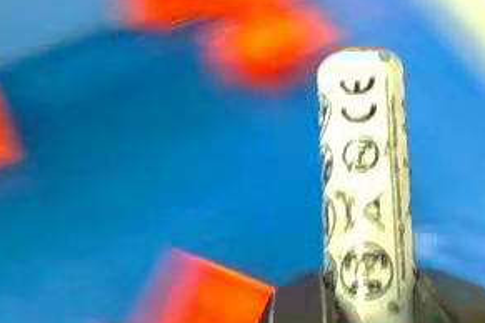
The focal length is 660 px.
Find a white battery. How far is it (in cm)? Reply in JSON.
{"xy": [362, 205], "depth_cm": 9.9}
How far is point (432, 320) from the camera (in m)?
0.080
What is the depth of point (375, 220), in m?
0.098
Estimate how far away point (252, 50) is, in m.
0.236
